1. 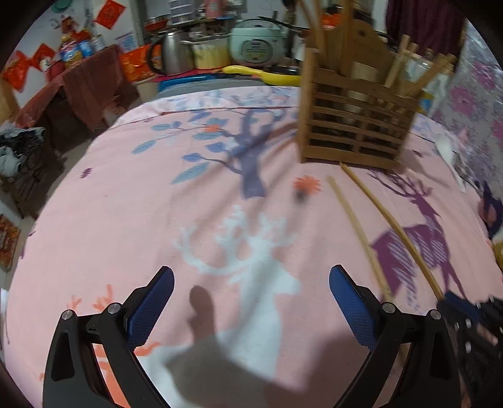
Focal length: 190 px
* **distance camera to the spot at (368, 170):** 22 cm
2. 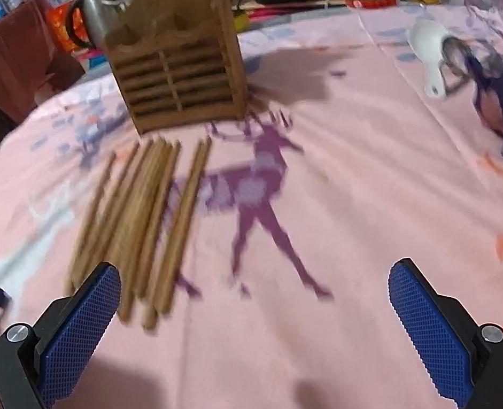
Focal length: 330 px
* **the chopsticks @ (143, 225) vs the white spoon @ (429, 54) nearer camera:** The chopsticks
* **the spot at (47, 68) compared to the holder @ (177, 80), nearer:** The holder @ (177, 80)
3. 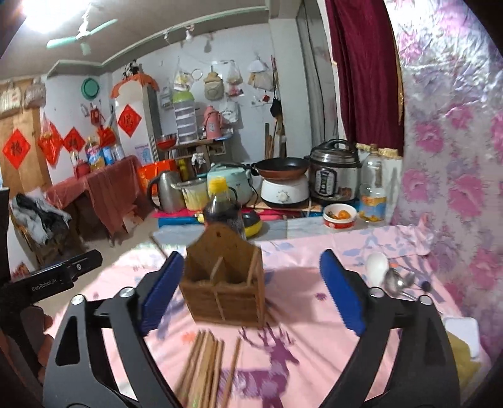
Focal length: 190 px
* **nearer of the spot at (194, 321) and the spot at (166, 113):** The spot at (194, 321)
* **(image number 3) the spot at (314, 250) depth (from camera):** 52 cm
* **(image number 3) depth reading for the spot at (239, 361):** 24 cm
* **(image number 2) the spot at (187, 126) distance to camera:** 38 cm
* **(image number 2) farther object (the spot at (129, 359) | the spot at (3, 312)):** The spot at (3, 312)
